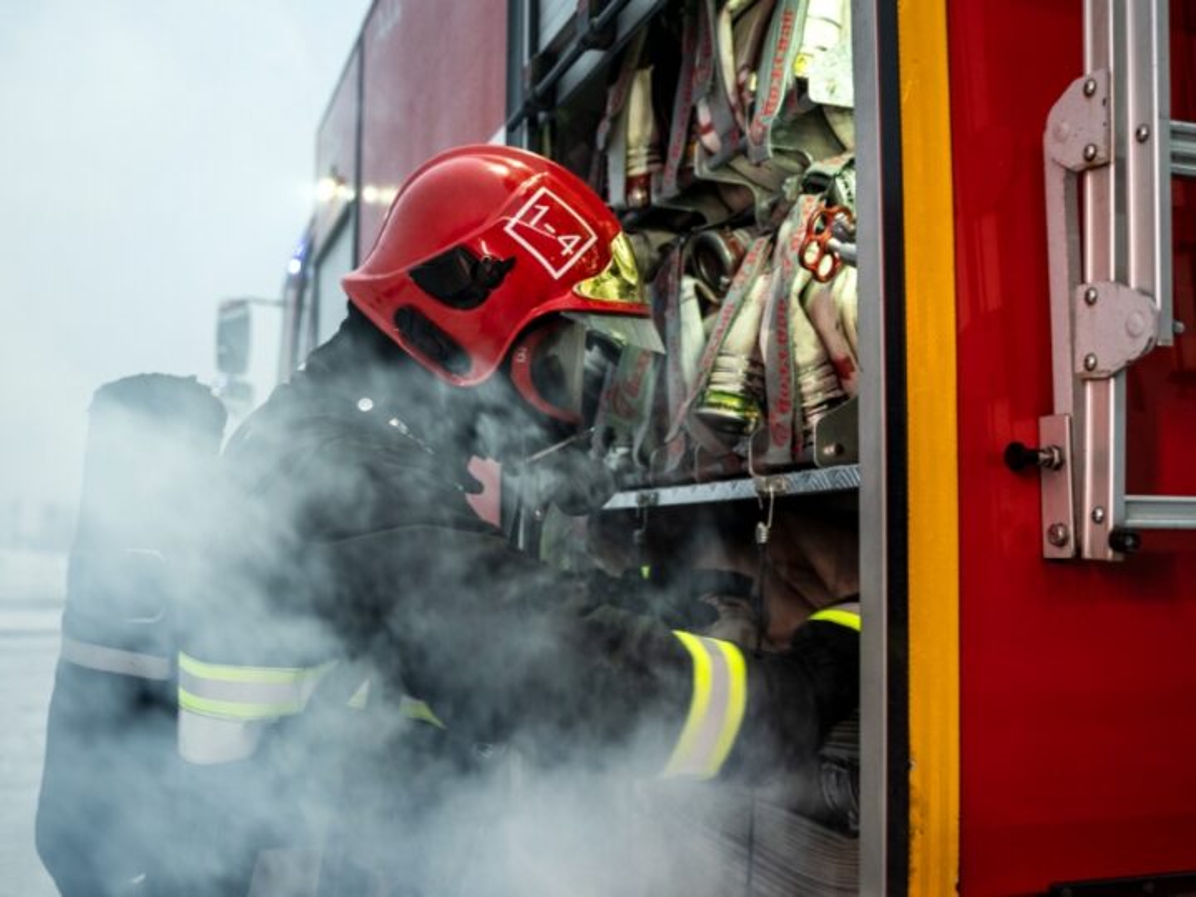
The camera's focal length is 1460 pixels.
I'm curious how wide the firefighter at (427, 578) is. 0.61 m.
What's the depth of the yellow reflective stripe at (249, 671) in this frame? 1.36 m.
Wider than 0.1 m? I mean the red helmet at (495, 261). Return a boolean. True
